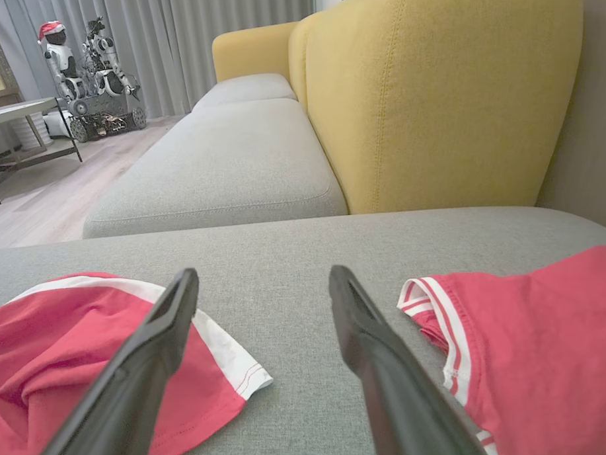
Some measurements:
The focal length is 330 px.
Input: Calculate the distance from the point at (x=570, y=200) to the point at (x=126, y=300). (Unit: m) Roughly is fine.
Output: Approximately 0.66m.
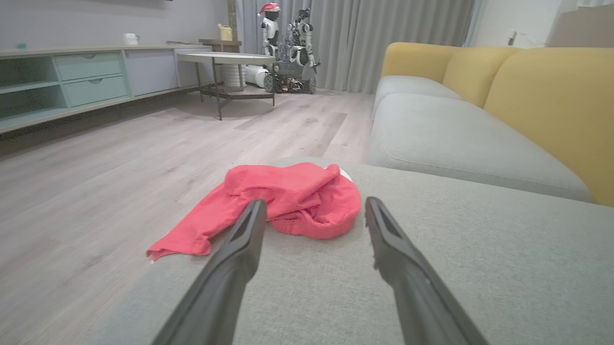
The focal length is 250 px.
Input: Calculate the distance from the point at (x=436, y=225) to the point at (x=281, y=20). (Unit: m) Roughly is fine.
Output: Approximately 4.12m.
